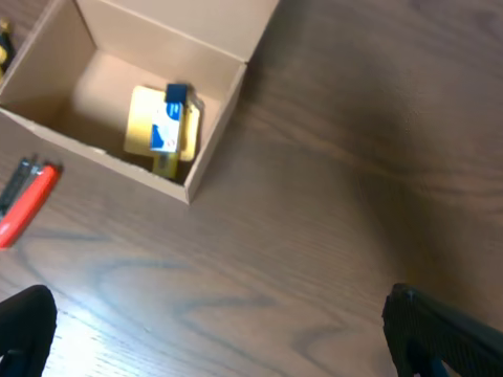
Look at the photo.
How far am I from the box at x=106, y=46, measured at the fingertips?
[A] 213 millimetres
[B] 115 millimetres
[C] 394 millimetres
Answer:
[C] 394 millimetres
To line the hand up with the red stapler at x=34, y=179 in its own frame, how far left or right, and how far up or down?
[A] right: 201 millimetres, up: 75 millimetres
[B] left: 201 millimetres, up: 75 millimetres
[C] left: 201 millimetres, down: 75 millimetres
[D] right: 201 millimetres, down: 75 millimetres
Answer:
[C] left: 201 millimetres, down: 75 millimetres
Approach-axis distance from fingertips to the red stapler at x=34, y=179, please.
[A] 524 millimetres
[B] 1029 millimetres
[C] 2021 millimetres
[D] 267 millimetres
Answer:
[D] 267 millimetres
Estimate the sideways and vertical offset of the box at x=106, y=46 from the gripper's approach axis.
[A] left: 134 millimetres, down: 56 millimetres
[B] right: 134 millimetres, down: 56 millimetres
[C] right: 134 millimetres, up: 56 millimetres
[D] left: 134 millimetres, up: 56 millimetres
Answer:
[D] left: 134 millimetres, up: 56 millimetres
